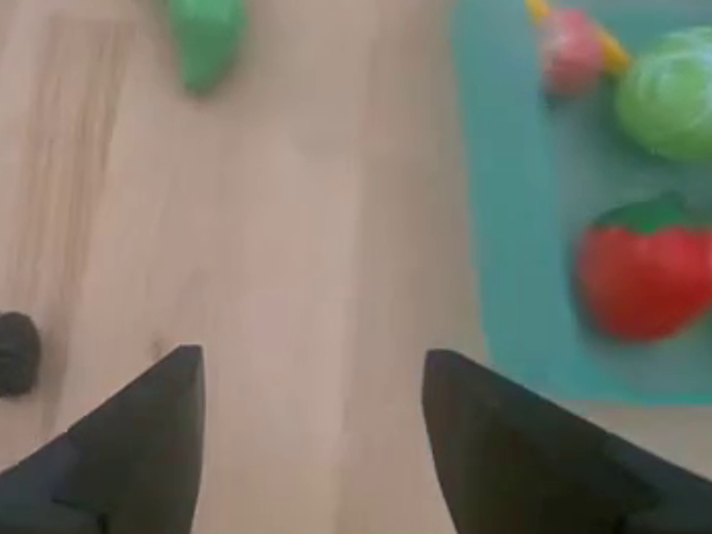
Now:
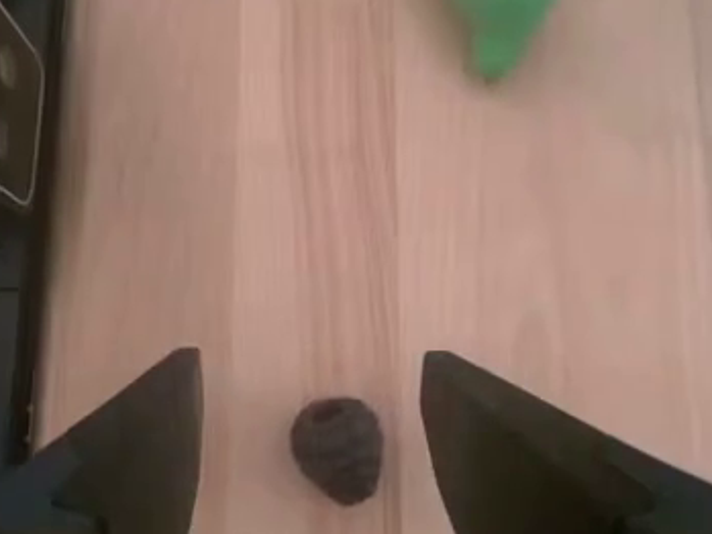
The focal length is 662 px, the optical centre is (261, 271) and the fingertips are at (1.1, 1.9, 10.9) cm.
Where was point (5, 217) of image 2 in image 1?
out of view
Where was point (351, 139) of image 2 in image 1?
[78, 130]
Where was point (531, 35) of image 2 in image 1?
[228, 60]
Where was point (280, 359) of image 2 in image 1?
out of view
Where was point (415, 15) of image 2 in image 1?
[151, 39]
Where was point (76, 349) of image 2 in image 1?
out of view
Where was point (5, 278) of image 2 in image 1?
out of view
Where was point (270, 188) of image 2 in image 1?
[6, 159]
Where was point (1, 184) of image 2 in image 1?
out of view
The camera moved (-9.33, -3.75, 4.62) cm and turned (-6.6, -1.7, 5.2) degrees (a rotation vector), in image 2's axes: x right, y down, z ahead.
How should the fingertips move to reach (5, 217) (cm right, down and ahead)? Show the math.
Same point in image 1: out of view, so can't triangulate
Depth ≈ 16.3 cm
Right of the camera = (x - centre x) · depth / focal length = (5 - 261) · 16.3 / 662 = -6.3 cm
Down from the camera = (y - centre y) · depth / focal length = (217 - 271) · 16.3 / 662 = -1.3 cm
Offset = (right, down, depth) - fingertips = (-6.3, -1.3, 16.3) - (1.1, 1.9, 10.9) = (-7.4, -3.2, 5.4) cm
Would the fingertips close on that exact spot? no
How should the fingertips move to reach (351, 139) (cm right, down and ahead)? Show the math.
Same point in image 1: (78, 130)
Lens distortion: small
With the camera's turn undone = (78, 130) rotated by (6.6, 1.7, -5.2) degrees = (78, 66)
Shift in x = 78 - 351 = -273 px
Pixels from centre = 78 - 261 = -183 px
Depth = (focal length · move right - pixels from centre · move ahead) / shift = (662 · (-9.33) - (-183) · 4.62) / (-273) = (-6176.46 - (-845.46)) / (-273) = -5331 / (-273) = 19.5 cm
Right of the camera = (x - centre x) · depth / focal length = (351 - 261) · 19.5 / 662 = 2.7 cm
Down from the camera = (y - centre y) · depth / focal length = (139 - 271) · 19.5 / 662 = -3.9 cm
Offset = (right, down, depth) - fingertips = (2.7, -3.9, 19.5) - (1.1, 1.9, 10.9) = (1.6, -5.8, 8.6) cm
Would the fingertips close on that exact spot? no
